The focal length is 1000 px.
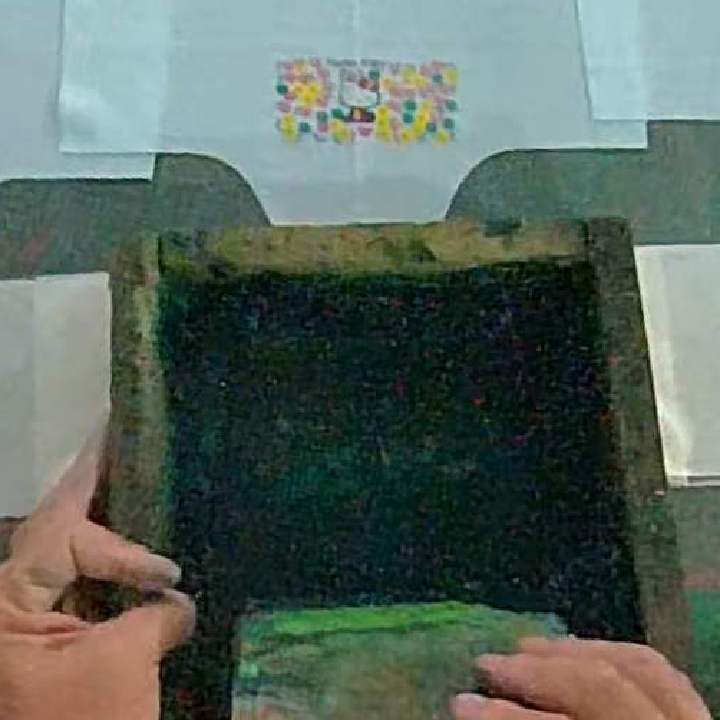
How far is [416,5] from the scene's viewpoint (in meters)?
0.580

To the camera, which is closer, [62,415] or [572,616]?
[572,616]

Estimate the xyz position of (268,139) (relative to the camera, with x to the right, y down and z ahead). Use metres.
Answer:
(-0.050, -0.122, 0.552)

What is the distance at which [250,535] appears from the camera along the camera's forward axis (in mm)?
473

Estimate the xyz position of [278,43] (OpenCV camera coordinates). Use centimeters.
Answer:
(-4.7, -18.2, 57.2)

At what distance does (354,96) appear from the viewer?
0.558m

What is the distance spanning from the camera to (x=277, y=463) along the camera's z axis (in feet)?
1.576

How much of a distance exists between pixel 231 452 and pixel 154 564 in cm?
7.5

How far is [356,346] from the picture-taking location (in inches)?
19.30

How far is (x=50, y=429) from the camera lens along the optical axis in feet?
1.665

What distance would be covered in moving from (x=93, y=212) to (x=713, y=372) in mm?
338

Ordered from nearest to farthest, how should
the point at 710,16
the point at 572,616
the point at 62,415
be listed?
the point at 572,616 → the point at 62,415 → the point at 710,16

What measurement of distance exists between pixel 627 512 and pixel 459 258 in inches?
5.61

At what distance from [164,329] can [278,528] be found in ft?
0.357

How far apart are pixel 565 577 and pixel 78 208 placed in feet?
1.036

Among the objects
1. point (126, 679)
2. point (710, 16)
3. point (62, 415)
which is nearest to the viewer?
point (126, 679)

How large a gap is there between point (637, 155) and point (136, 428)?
0.307 meters

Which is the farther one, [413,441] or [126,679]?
[413,441]

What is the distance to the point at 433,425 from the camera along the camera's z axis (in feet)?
1.600

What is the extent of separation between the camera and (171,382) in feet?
1.550

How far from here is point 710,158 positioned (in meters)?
0.549

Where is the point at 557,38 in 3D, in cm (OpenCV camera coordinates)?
(11.3, -18.5, 57.1)
